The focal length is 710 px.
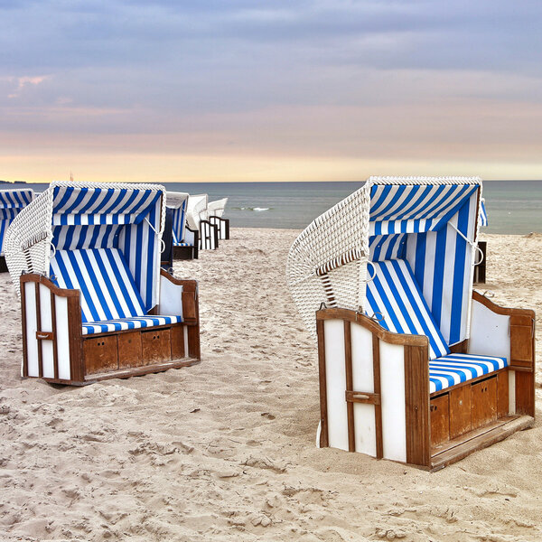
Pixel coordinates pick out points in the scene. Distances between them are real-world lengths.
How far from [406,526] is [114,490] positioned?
148 cm

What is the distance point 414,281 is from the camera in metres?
5.16

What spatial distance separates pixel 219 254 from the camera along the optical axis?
16266 mm

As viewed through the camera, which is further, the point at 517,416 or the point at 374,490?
the point at 517,416

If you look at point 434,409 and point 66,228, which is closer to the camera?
point 434,409

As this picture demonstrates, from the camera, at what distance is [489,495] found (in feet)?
11.4

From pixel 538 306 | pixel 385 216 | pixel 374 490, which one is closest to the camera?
pixel 374 490

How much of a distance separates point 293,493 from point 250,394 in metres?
1.88

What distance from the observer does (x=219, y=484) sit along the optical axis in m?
3.63

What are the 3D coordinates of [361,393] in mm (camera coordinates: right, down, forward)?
(505, 680, 3928)

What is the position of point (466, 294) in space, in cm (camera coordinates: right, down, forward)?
(134, 16, 484)

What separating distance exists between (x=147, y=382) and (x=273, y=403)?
1198 mm

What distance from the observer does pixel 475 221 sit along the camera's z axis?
4.70 meters

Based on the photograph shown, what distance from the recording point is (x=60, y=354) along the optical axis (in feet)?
18.6

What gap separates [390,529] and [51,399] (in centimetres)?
307

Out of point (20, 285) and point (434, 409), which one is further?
point (20, 285)

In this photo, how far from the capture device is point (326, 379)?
411cm

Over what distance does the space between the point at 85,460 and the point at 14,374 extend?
91.8 inches

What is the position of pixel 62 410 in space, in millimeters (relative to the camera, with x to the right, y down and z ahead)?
(-1447, 970, 4910)

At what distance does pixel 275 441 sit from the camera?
4328 mm

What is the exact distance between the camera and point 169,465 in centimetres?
390

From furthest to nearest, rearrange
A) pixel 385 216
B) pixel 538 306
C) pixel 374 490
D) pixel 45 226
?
pixel 538 306
pixel 45 226
pixel 385 216
pixel 374 490

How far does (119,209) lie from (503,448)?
12.8 ft
